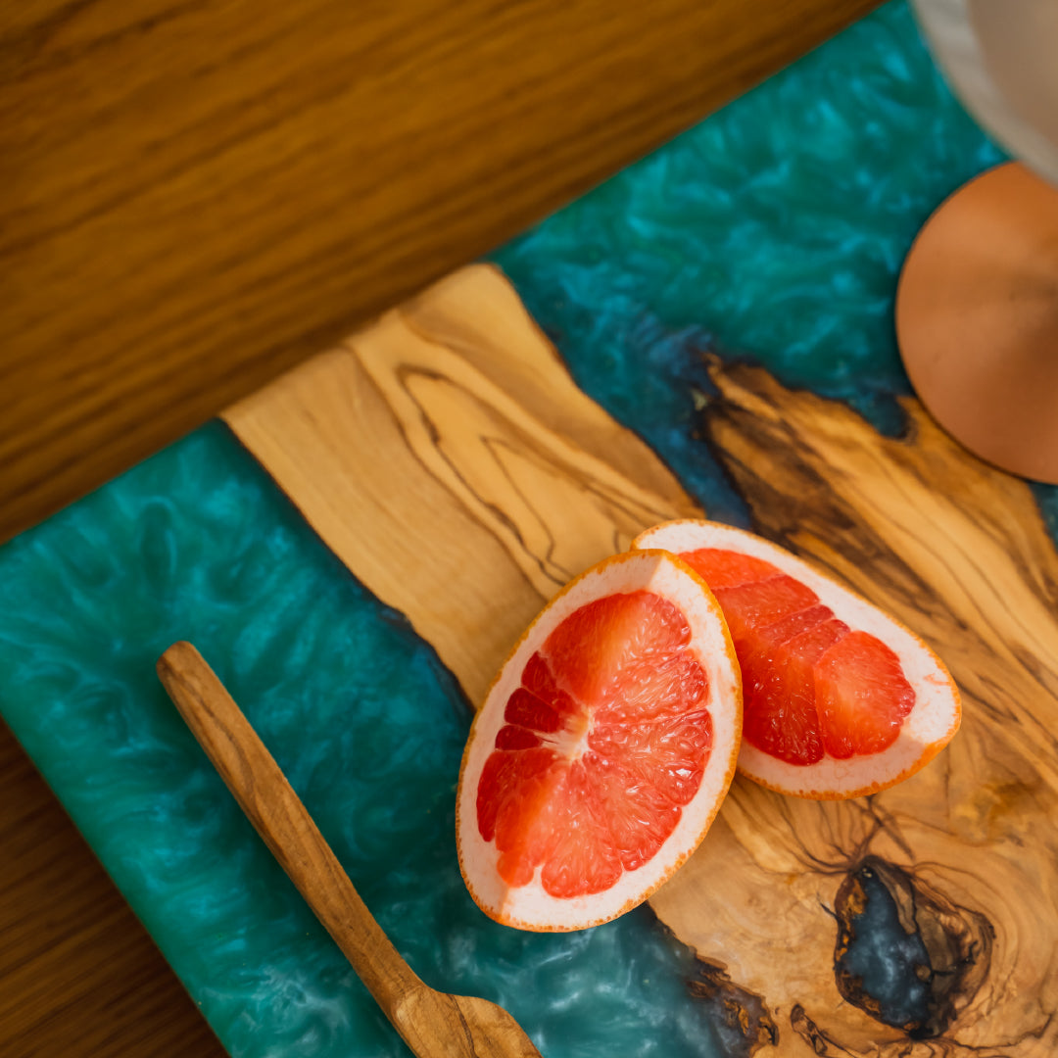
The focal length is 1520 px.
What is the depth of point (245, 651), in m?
0.418
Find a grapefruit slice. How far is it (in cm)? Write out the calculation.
Pixel: (599, 747)
Edge pixels: (519, 925), (682, 563)
Span in the image = sqrt((682 - 519)**2 + (925 - 563)**2) = 397 px
Physical span ~ 10.0 cm
Depth = focal length * physical span / span in the image = 1520 * 10.0 / 397 = 38.3 cm
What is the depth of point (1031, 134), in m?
0.290
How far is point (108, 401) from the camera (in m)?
0.514
